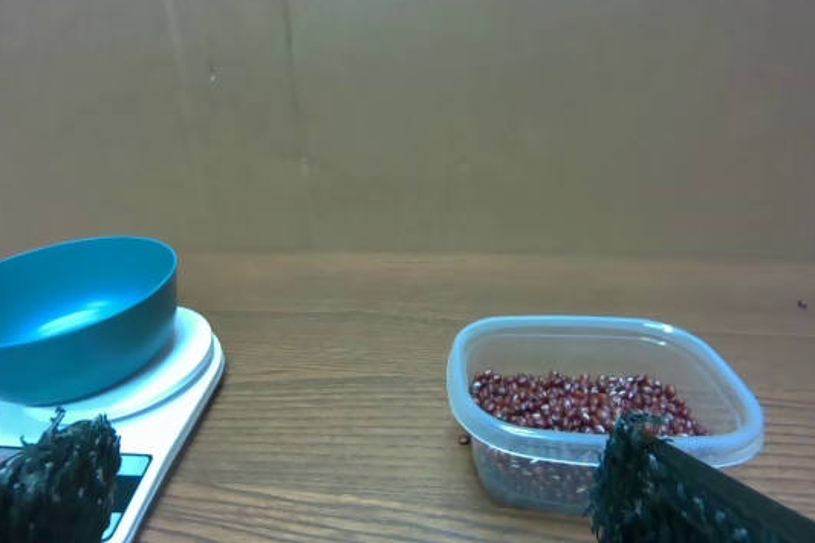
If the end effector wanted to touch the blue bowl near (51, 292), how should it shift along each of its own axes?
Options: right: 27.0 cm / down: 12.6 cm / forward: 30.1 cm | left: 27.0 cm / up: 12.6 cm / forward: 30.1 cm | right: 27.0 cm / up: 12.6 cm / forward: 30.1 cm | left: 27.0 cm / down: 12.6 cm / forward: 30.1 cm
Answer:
left: 27.0 cm / down: 12.6 cm / forward: 30.1 cm
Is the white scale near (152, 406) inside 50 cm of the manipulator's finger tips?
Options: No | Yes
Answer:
Yes
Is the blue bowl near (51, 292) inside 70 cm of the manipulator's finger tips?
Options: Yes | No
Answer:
Yes
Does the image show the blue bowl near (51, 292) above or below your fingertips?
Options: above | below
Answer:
above
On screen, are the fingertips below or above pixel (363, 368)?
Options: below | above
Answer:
below
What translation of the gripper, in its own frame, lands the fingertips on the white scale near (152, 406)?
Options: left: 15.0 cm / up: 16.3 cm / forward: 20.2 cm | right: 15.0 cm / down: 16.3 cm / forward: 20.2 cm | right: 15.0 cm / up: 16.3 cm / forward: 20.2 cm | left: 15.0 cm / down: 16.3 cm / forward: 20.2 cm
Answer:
left: 15.0 cm / down: 16.3 cm / forward: 20.2 cm
